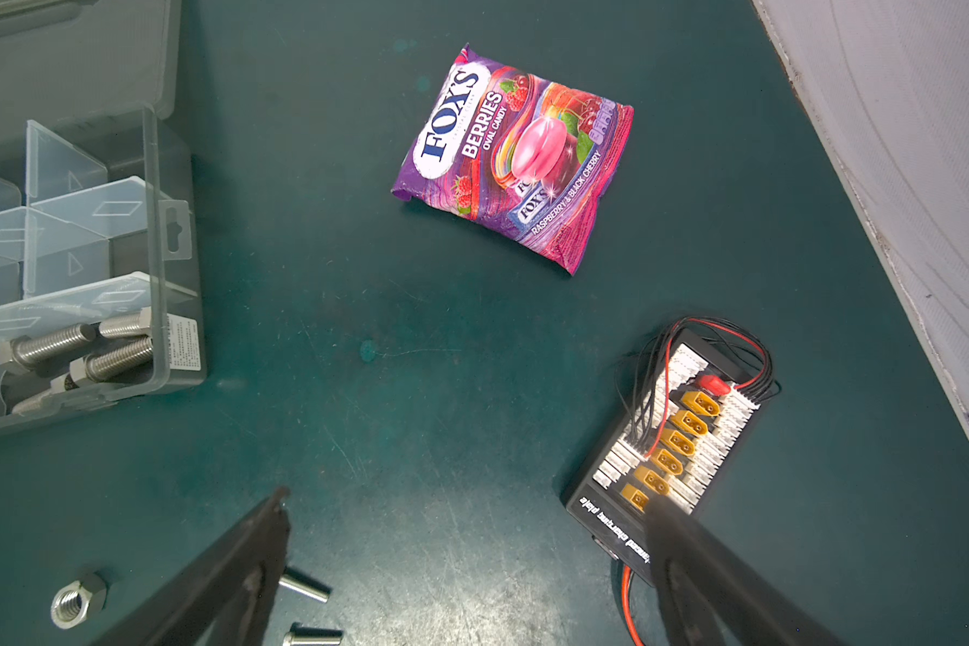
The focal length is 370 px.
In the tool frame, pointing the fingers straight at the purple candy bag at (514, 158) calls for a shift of 4 cm to the right and 6 cm up.
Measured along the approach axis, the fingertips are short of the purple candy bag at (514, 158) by 22 cm.
